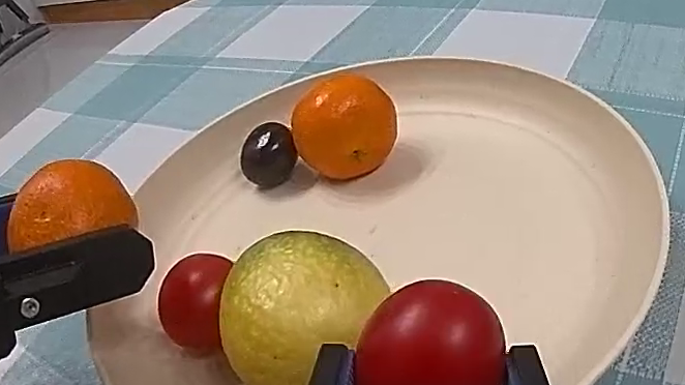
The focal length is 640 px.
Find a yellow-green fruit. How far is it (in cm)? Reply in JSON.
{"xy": [301, 289], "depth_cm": 15.2}
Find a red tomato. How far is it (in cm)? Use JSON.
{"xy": [434, 349], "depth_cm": 10.8}
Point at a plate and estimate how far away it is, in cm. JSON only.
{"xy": [513, 185], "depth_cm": 23.7}
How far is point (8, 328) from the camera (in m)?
0.121
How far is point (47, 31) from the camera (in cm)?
203.8
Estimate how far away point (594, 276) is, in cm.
19.7
